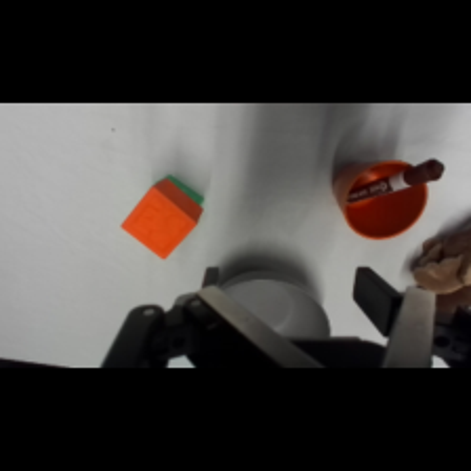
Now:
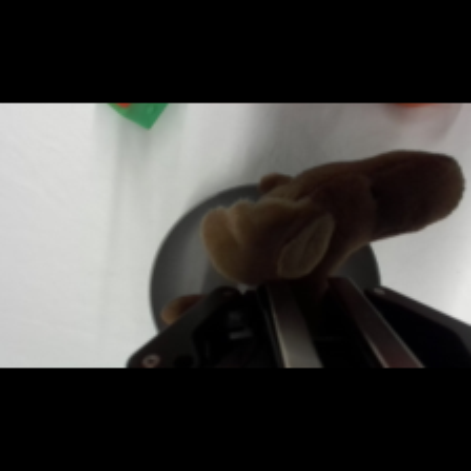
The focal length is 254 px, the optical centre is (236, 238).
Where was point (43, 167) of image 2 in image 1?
[120, 253]
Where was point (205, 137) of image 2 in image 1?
[220, 231]
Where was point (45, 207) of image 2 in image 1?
[123, 275]
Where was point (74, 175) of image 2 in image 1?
[140, 257]
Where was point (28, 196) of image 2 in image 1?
[112, 270]
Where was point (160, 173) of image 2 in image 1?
[194, 253]
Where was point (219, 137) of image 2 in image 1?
[230, 231]
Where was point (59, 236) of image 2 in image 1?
[134, 291]
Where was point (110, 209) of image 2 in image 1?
[164, 275]
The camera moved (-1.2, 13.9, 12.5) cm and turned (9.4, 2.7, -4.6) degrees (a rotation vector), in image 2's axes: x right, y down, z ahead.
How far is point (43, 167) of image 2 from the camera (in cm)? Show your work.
Same point in image 1: (120, 253)
Lens distortion: small
Without the rotation = (120, 253) rotated by (-9.4, -2.7, 4.6) degrees = (100, 286)
Disparity in y = 286 − 167 = 119 px
Pixels from centre = 286 − 238 = 48 px
Depth = (focal length × move down − pixels from centre × move ahead) / disparity = (254 × 13.9 − 48 × 12.5) / 119 = (3530.6 − 600) / 119 = 2930.6 / 119 = 24.6 cm
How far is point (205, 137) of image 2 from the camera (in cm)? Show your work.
Same point in image 1: (220, 231)
Lens distortion: small
Without the rotation = (220, 231) rotated by (-9.4, -2.7, 4.6) degrees = (207, 271)
Disparity in y = 271 − 137 = 134 px
Pixels from centre = 271 − 238 = 33 px
Depth = (focal length × move down − pixels from centre × move ahead) / disparity = (254 × 13.9 − 33 × 12.5) / 134 = (3530.6 − 412.5) / 134 = 3118.1 / 134 = 23.3 cm
